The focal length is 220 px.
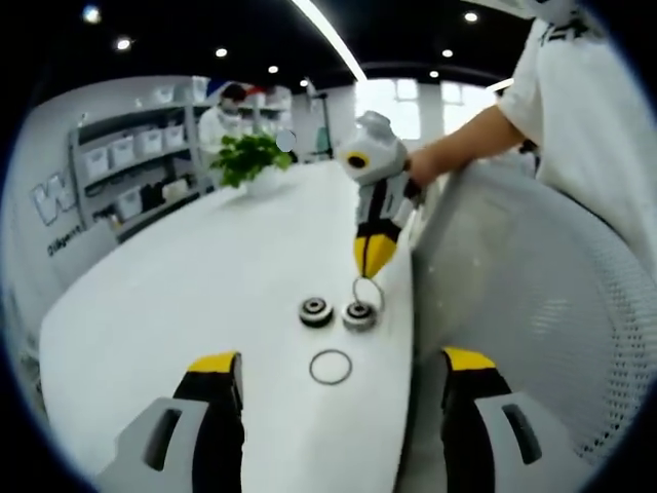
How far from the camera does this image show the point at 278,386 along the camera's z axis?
188 mm

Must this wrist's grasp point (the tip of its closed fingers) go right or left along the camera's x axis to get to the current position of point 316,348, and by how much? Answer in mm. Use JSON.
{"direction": "left", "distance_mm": 25}

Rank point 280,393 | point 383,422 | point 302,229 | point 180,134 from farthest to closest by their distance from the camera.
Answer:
point 180,134 > point 302,229 > point 280,393 > point 383,422

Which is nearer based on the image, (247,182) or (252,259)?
(252,259)

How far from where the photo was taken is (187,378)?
0.070 metres

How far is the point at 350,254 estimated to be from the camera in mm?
404

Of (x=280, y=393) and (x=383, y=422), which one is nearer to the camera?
(x=383, y=422)

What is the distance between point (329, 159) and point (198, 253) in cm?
180.8

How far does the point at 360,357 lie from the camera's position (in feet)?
0.705

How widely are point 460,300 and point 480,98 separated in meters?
5.600

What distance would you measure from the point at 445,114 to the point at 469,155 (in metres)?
5.031

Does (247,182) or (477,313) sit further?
(247,182)

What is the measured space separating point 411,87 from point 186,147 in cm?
457.9

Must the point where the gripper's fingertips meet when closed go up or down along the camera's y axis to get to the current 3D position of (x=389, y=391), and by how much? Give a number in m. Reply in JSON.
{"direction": "down", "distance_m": 0.076}

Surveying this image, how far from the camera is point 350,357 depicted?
0.216 metres

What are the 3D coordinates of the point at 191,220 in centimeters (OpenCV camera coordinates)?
(-59.1, -13.1, 75.2)

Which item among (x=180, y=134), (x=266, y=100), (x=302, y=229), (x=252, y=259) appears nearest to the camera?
(x=252, y=259)

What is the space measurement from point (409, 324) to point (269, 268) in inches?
10.20

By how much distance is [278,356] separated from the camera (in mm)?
223

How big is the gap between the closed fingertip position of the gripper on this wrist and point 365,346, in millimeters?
125

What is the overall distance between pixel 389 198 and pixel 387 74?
5.316m

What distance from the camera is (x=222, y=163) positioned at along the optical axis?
2.500ft

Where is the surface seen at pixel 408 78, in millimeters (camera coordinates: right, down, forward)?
(1633, -3890, 3545)

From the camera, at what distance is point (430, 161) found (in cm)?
28.5

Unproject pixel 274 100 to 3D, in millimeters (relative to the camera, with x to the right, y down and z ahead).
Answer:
(-1151, -2889, 3304)

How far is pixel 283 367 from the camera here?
210 mm

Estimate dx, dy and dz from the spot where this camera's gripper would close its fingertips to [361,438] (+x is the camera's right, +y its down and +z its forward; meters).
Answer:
(0.019, 0.101, 0.021)
